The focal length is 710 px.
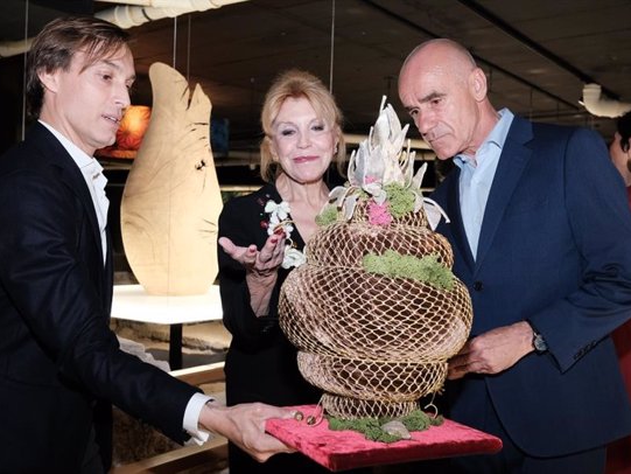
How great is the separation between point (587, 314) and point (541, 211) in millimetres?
240

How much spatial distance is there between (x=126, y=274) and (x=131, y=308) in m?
0.20

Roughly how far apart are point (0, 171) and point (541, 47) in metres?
5.85

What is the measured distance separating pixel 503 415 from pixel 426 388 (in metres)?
0.48

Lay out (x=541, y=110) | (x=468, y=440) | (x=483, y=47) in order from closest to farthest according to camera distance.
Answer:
(x=468, y=440), (x=483, y=47), (x=541, y=110)

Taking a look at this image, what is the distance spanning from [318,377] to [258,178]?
206cm

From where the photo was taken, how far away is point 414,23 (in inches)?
216

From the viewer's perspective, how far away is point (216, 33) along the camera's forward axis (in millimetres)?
5414

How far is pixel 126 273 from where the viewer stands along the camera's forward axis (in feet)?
11.9

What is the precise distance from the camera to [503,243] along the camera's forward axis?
5.17 feet

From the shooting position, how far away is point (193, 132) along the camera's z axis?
12.2 ft

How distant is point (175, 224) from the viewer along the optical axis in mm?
3575

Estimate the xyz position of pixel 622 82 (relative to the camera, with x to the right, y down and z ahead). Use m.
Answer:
(3.30, -1.66, 7.64)

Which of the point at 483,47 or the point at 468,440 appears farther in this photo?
the point at 483,47

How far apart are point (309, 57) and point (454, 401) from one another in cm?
464

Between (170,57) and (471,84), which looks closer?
(471,84)

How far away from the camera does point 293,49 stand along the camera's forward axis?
228 inches

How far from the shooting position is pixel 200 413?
1229 millimetres

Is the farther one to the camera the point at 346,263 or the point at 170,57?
the point at 170,57

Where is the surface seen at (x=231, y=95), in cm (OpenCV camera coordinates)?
(-77, -130, 646)

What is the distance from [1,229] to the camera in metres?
1.23

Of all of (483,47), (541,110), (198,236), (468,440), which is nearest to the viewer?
(468,440)

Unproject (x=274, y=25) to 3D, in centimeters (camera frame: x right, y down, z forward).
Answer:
(-31, -161, 536)
